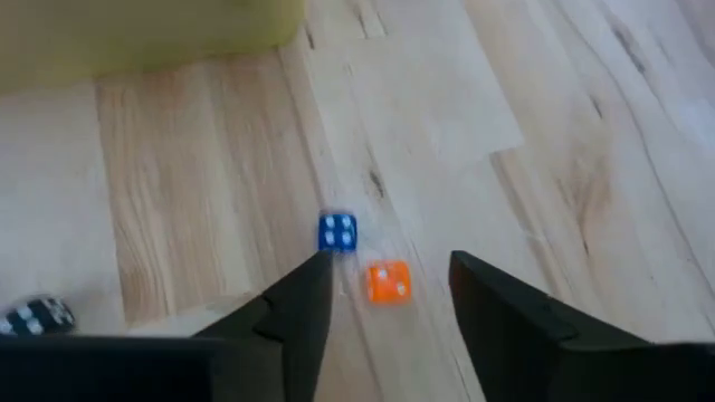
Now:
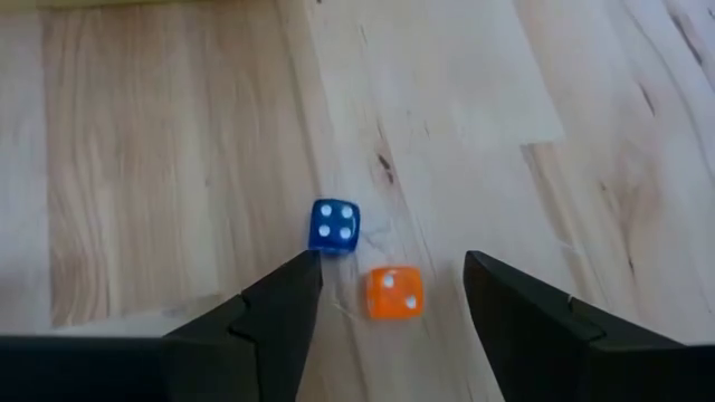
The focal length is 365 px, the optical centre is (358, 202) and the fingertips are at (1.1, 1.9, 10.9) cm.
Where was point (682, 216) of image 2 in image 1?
[628, 204]
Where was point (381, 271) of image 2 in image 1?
[377, 266]
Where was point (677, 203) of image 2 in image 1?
[624, 194]
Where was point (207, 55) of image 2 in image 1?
[225, 99]
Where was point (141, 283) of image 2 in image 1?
[189, 287]
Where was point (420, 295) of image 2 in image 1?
[409, 283]
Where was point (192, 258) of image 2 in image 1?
[227, 265]
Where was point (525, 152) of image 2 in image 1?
[492, 159]
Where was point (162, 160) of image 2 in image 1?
[197, 187]
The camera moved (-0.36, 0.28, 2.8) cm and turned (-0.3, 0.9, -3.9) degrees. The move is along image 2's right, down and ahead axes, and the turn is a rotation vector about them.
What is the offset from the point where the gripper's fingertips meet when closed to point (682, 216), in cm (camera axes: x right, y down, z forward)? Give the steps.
Same point in image 1: (628, 204)
Lens distortion: small
Corrected for the turn = (628, 204) rotated by (0.3, -0.9, 3.9) degrees = (619, 220)
Disparity in x = 619 - 682 = -63 px
Pixels from centre = 619 - 358 = 261 px
Depth = (focal length × move right - pixels from centre × move ahead) / disparity = (365 × (-0.36) - 261 × 2.8) / (-63) = (-131.4 - 730.8) / (-63) = -862.2 / (-63) = 13.7 cm
Right of the camera = (x - centre x) × depth / focal length = (682 - 358) × 13.7 / 365 = 12.2 cm
Down from the camera = (y - centre y) × depth / focal length = (216 - 202) × 13.7 / 365 = 0.5 cm
Offset = (right, down, depth) - fingertips = (12.2, 0.5, 13.7) - (1.1, 1.9, 10.9) = (11.1, -1.4, 2.8) cm
Between the fingers? no
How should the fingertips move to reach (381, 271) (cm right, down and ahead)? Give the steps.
Same point in image 1: (377, 266)
Lens distortion: small
Corrected for the turn = (377, 266) rotated by (0.3, -0.9, 3.9) degrees = (367, 265)
Disparity in x = 367 - 381 = -14 px
Pixels from centre = 367 - 358 = 9 px
Depth = (focal length × move right - pixels from centre × move ahead) / disparity = (365 × (-0.36) - 9 × 2.8) / (-14) = (-131.4 - 25.2) / (-14) = -156.6 / (-14) = 11.2 cm
Right of the camera = (x - centre x) × depth / focal length = (381 - 358) × 11.2 / 365 = 0.7 cm
Down from the camera = (y - centre y) × depth / focal length = (271 - 202) × 11.2 / 365 = 2.1 cm
Offset = (right, down, depth) - fingertips = (0.7, 2.1, 11.2) - (1.1, 1.9, 10.9) = (-0.4, 0.2, 0.3) cm
Between the fingers? yes
